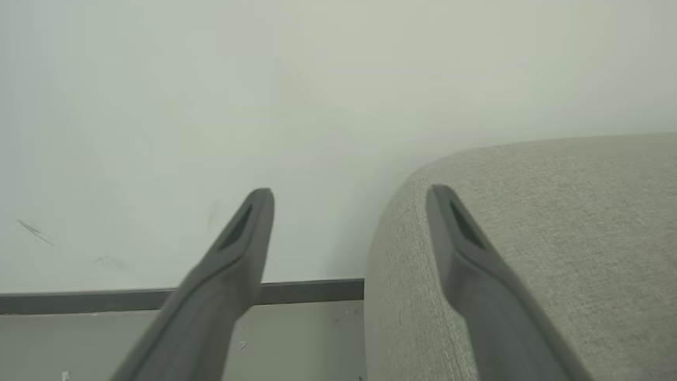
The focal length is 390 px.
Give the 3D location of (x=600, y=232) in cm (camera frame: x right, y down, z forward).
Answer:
(14.0, 2.2, 20.6)

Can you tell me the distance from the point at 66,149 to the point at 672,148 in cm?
58.1

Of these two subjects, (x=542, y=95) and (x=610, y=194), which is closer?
(x=610, y=194)

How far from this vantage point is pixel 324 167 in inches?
17.85

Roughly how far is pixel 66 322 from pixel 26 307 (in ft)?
0.245

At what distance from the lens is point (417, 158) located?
1.469 ft

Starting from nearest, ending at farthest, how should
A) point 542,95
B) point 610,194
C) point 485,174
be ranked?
point 610,194 < point 485,174 < point 542,95

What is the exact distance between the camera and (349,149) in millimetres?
440

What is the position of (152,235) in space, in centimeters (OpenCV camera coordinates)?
(-25.3, 6.1, 51.7)

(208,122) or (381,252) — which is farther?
(208,122)

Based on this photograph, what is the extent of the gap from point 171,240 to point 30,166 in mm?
190

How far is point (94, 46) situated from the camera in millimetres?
367

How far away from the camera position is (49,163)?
446 mm

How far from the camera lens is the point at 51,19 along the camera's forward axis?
1.151 feet

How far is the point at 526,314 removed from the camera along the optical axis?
2.62 inches

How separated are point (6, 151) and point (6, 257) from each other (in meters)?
0.202

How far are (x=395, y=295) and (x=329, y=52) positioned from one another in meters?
0.240

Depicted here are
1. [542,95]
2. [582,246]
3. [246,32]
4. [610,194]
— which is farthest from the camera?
[542,95]

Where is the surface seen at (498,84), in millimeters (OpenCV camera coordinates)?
(164, -109, 395)

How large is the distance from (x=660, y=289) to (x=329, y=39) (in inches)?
12.26

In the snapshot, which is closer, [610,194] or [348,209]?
[610,194]

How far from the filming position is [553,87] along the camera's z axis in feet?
1.302

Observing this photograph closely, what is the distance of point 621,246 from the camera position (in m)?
0.196
